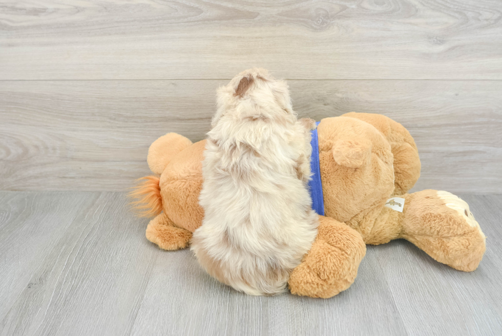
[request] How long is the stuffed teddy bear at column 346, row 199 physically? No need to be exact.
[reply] That's around 46 cm.
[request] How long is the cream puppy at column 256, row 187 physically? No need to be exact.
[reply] That's around 28 cm.
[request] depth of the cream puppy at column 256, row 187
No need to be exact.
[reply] Around 56 cm.
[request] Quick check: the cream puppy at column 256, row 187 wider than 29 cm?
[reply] no
